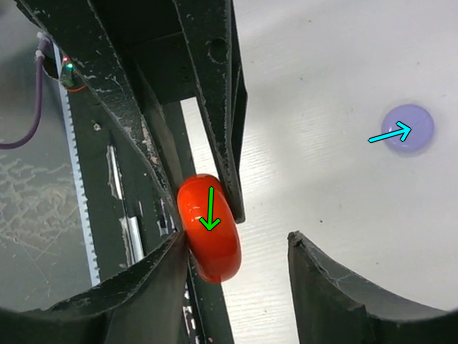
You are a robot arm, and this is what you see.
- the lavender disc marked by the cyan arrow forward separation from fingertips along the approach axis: 188 mm.
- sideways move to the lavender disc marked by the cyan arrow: Right: 168 mm.
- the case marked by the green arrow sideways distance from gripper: Left: 12 mm.
